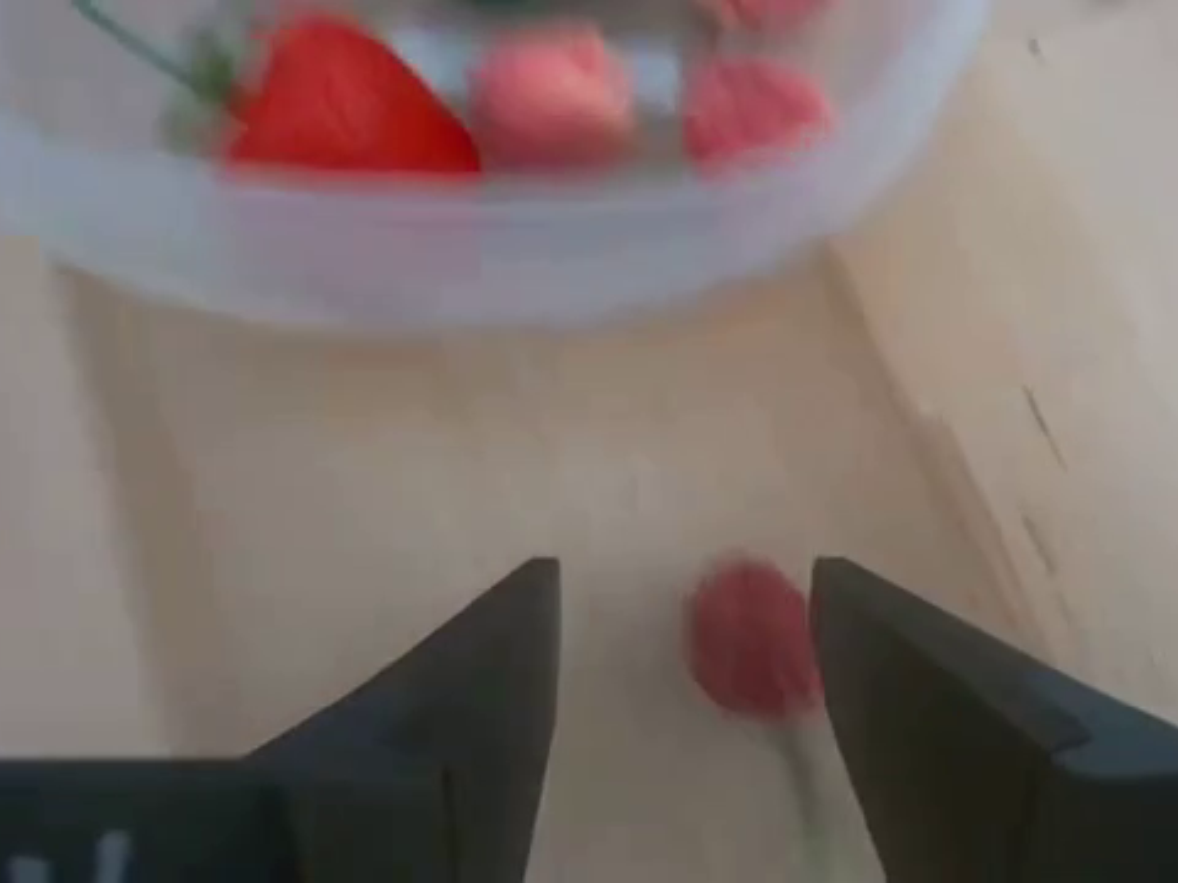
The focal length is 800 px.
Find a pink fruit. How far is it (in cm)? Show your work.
Location: (757, 109)
Endpoints: (684, 122), (817, 89)
Span in the image = √((817 − 684)² + (122 − 89)²) = 137 px
Actual span ≈ 2.2 cm
Depth = focal length × actual span ÷ span in the image = 800 × 2.2 ÷ 137 = 12.8 cm
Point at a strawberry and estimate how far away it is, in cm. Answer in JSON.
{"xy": [342, 111], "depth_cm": 11.5}
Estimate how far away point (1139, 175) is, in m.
0.15
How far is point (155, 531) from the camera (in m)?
0.14
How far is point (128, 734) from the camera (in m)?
0.13
